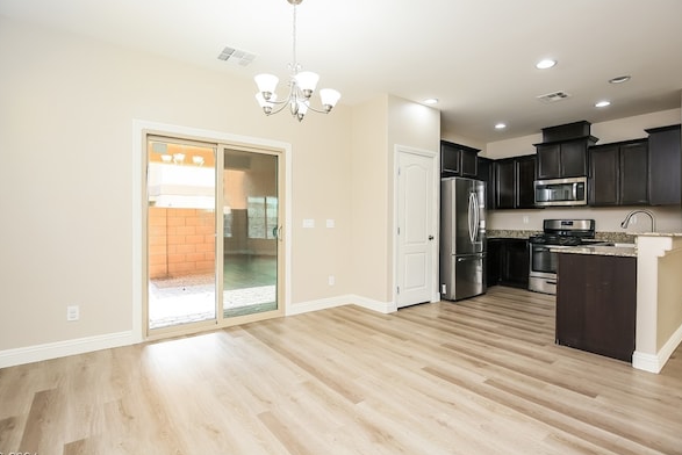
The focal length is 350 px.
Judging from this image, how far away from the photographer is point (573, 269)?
127 inches

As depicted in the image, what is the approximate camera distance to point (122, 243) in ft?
11.0

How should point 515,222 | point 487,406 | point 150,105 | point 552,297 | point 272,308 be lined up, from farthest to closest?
point 515,222, point 552,297, point 272,308, point 150,105, point 487,406

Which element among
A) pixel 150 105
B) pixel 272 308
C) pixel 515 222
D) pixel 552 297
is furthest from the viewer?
pixel 515 222

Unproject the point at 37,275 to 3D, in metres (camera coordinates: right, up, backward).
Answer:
(-2.59, -0.41, -2.99)

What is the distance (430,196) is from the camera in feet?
16.6

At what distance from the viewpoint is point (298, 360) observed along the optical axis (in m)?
3.01

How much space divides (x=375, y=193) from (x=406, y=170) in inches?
21.6

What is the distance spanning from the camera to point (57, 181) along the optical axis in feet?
10.0

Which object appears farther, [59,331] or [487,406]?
[59,331]

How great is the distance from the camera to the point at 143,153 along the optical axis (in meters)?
3.45

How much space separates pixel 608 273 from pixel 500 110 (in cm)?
307

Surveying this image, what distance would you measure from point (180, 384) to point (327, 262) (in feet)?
8.34

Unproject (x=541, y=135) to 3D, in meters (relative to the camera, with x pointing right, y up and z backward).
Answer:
(3.81, 1.75, -6.48)

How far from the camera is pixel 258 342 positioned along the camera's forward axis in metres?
3.45

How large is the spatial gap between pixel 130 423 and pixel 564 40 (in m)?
4.48

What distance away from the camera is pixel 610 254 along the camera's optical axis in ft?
9.73

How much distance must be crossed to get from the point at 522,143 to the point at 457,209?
2941 mm

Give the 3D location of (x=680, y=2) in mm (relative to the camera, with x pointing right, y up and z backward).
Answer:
(2555, 1693, -2555)

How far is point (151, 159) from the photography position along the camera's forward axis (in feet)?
11.8

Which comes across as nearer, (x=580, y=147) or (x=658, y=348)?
(x=658, y=348)

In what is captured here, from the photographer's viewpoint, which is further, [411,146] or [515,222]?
[515,222]

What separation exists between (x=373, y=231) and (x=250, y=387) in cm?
269
